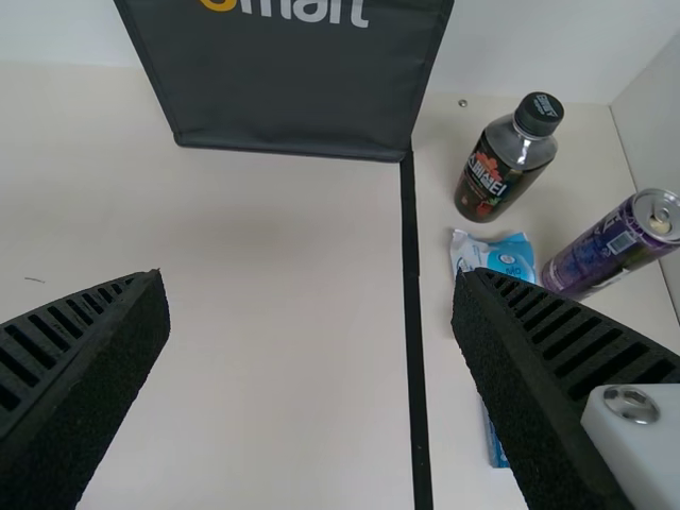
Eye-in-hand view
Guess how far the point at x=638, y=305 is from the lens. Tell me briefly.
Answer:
Maybe 48.1 centimetres.
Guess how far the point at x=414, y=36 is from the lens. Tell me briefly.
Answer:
Maybe 38.4 centimetres.
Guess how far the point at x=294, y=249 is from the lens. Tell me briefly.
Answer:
Maybe 47.4 centimetres.
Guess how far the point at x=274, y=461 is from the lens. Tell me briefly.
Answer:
Maybe 38.3 centimetres.
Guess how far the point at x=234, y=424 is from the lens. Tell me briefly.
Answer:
Maybe 39.3 centimetres.
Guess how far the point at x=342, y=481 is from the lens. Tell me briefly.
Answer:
Maybe 38.0 centimetres.
